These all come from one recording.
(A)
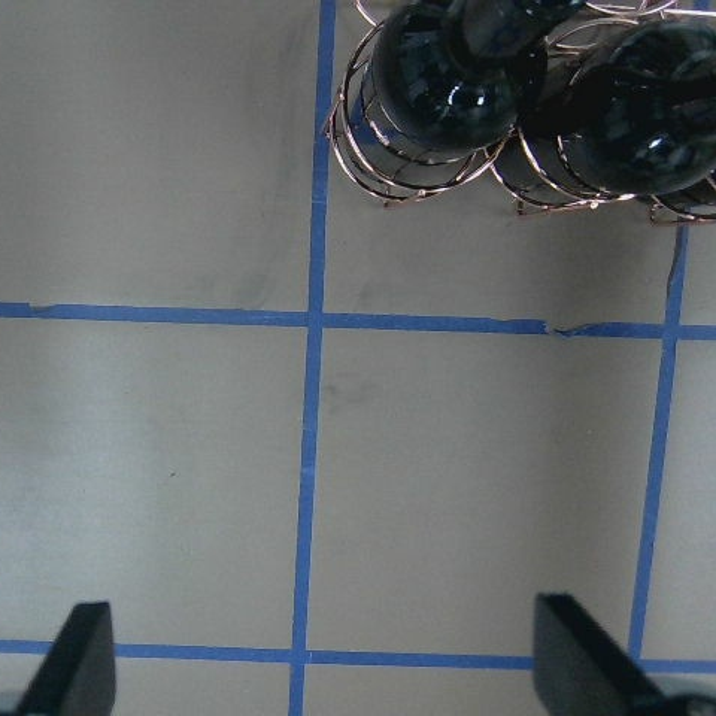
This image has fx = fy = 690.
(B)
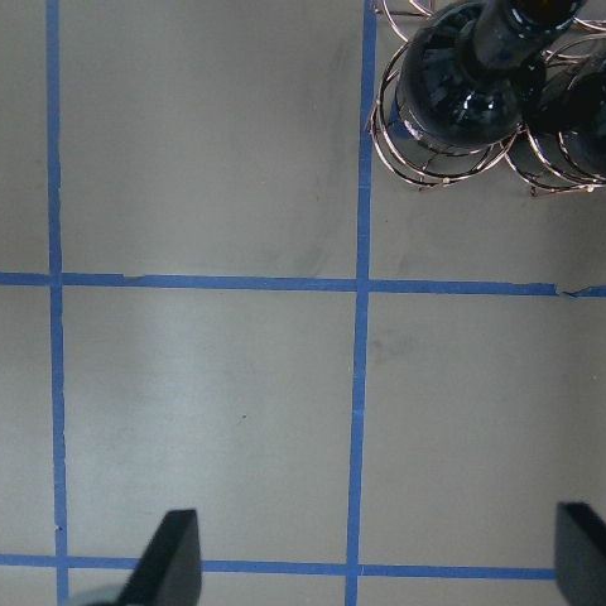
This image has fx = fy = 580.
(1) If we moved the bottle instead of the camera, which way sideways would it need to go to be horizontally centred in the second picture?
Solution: left
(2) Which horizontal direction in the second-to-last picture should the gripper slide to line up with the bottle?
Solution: right
